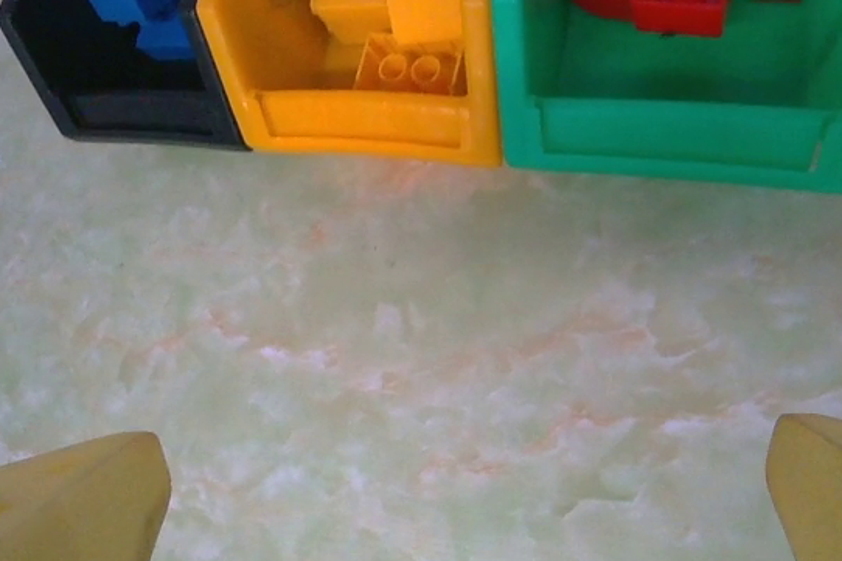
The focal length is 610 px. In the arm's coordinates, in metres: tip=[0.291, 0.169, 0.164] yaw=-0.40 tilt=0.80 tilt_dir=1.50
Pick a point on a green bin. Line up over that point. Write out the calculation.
Green bin: pixel (682, 132)
Where the gripper would land: (592, 427)
Offset right in the image ≈ 0.045 m
Offset up in the image ≈ 0.095 m
Image right, in the arm's axes = (cos(yaw), sin(yaw)) = (cos(-0.40), sin(-0.40)) = (0.921, -0.389)
Image up, in the arm's axes = (-sin(yaw), cos(yaw)) = (0.389, 0.921)
Move = offset right × image right + offset up × image up = 0.045 × (0.921, -0.389) + 0.095 × (0.389, 0.921) = (0.078, 0.070) m
New position = tip + move = (0.291, 0.169) + (0.078, 0.070) = (0.369, 0.239) m
Distance to move = √(0.078² + 0.070²) = 0.105 m
Lined up before the move (within 0.02 m)? 0.105 ≥ 0.02, so no
